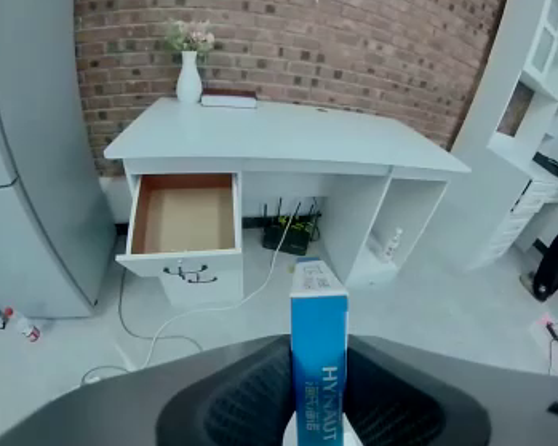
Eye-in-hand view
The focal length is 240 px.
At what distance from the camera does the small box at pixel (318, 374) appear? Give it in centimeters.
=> 8.7 centimeters
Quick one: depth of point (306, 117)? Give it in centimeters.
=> 100.9 centimeters
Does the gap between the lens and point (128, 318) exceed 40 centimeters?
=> yes
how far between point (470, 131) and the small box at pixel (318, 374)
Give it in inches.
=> 76.0 inches
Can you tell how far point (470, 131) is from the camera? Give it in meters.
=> 1.315 meters
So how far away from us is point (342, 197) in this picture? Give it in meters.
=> 1.250 meters
